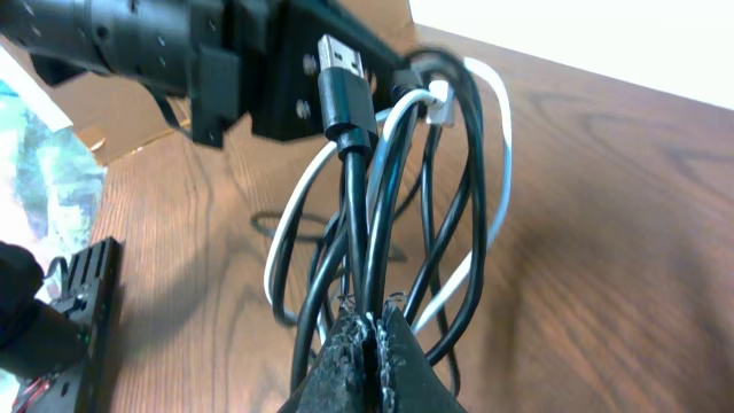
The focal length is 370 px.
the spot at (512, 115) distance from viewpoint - 51.8 cm
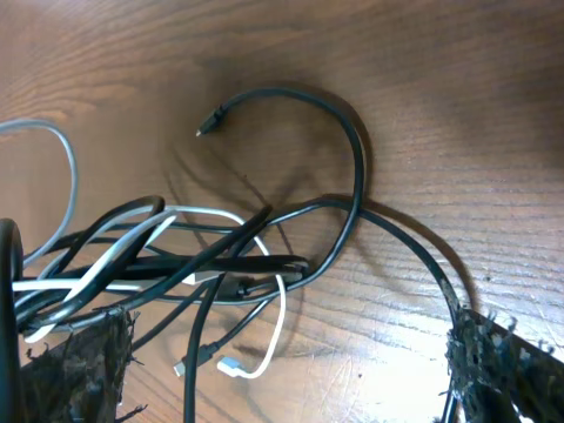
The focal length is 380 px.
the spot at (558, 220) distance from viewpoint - 14.4 cm
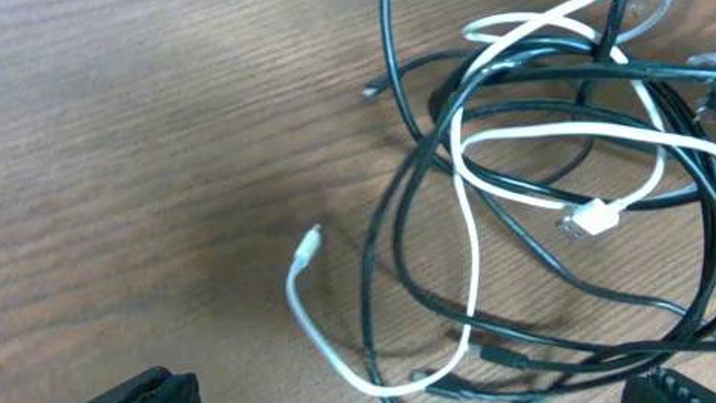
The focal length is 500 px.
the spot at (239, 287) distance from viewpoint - 27.0 cm
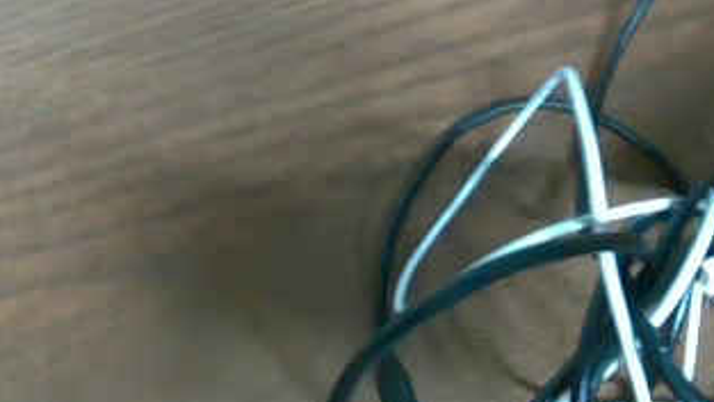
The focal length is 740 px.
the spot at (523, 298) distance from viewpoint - 26.6 cm
